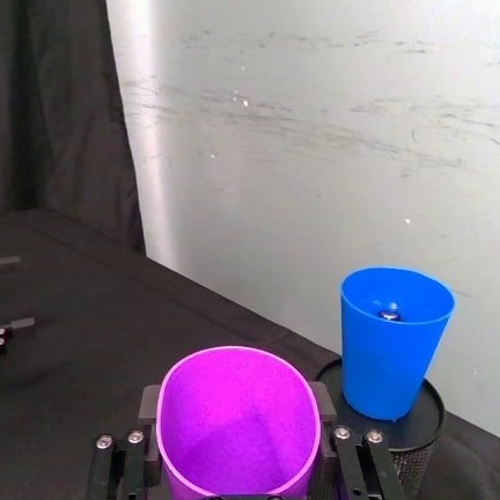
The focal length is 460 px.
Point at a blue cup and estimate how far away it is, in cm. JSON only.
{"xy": [395, 309], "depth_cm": 29.8}
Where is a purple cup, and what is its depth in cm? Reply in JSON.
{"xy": [239, 417], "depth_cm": 16.9}
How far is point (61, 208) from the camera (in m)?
0.96
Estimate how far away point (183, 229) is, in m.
1.08
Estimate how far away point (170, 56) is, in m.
0.91
